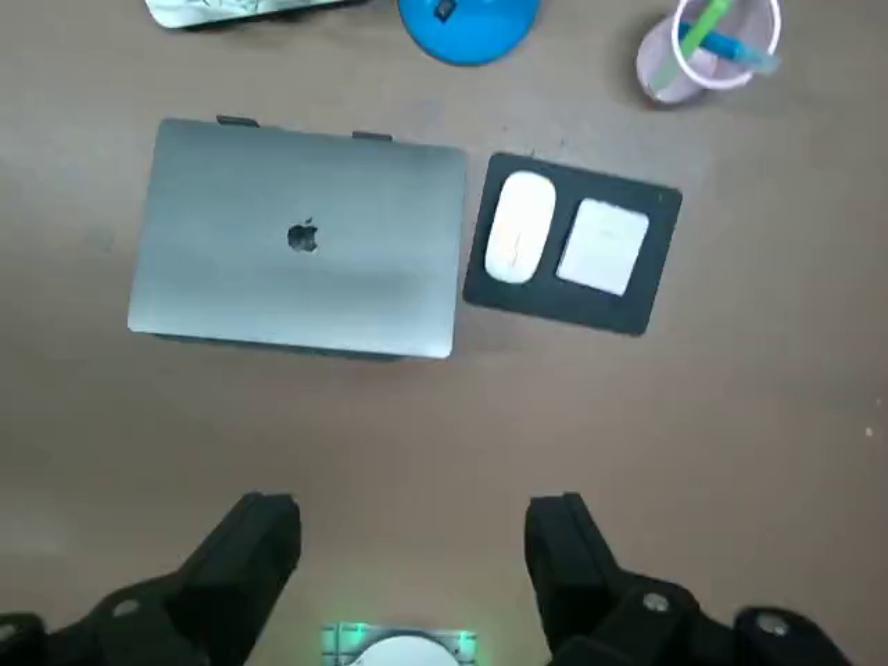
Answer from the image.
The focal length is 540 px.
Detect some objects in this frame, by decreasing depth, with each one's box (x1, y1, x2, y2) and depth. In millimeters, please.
black mouse pad: [463, 153, 683, 336], 589 mm
white rectangular device: [556, 198, 649, 297], 560 mm
white computer mouse: [484, 171, 556, 284], 546 mm
blue round object: [398, 0, 541, 65], 521 mm
silver laptop: [128, 119, 466, 358], 514 mm
blue marker: [678, 22, 781, 75], 460 mm
white pen cup: [635, 0, 783, 104], 458 mm

